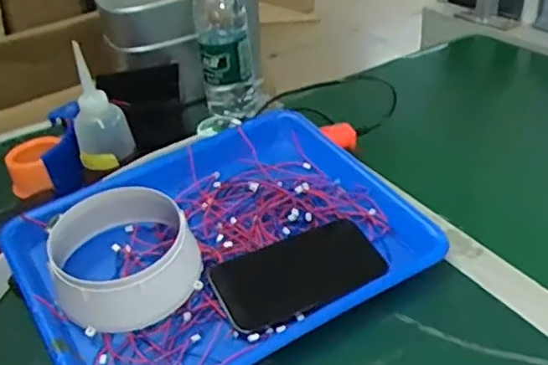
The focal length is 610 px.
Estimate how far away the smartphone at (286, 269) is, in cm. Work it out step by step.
Opposite edges: (221, 305), (374, 247)
Real span parallel to the image plane: about 14.0 cm
Span in pixels = sqrt((374 - 221)^2 + (305 - 247)^2) = 164 px
Depth = focal length * real span / span in pixels = 610 * 14.0 / 164 = 52.1 cm
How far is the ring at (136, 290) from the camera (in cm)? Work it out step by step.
Opposite edges: (48, 259), (202, 259)
Real span parallel to the image plane: about 13.5 cm
Span in pixels = 202 - 48 = 154 px
Depth = focal length * real span / span in pixels = 610 * 13.5 / 154 = 53.5 cm
